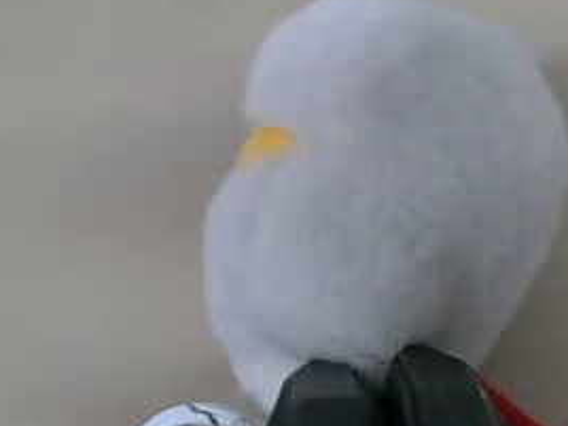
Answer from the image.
How far does the camera sit from the spot at pixel column 480, row 132 in millimetres? Number only. 89
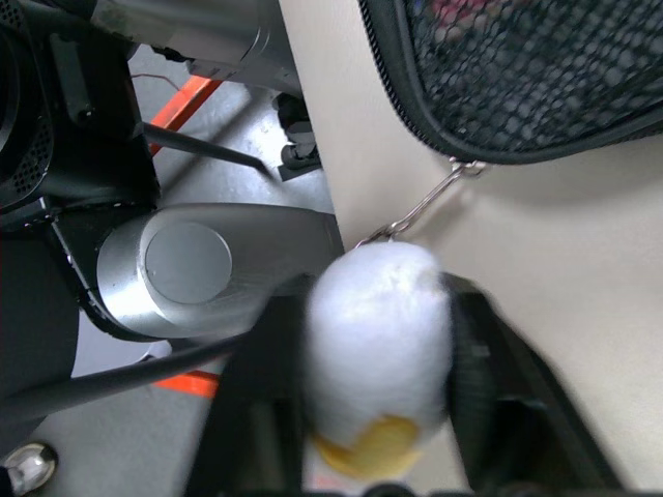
How far does the camera sit from the spot at pixel column 281, row 344 in millimetres? Number only. 69
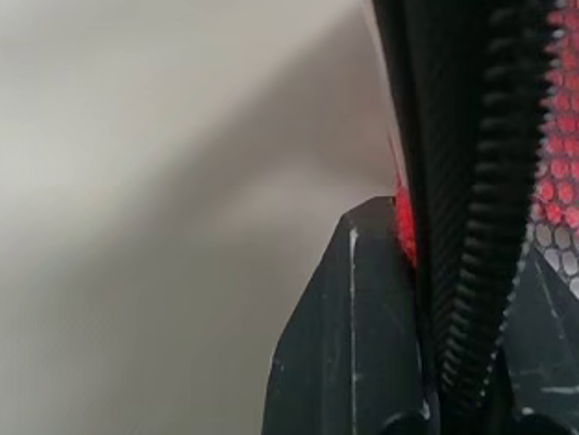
How far does the camera sit from the spot at pixel column 311, row 361 in millimetres? Number only. 65
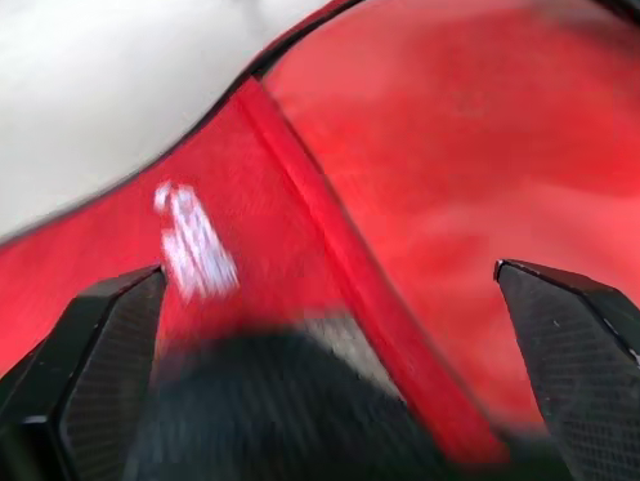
How far does the camera sit from the spot at pixel column 567, row 335 in millimetres? Number only. 83
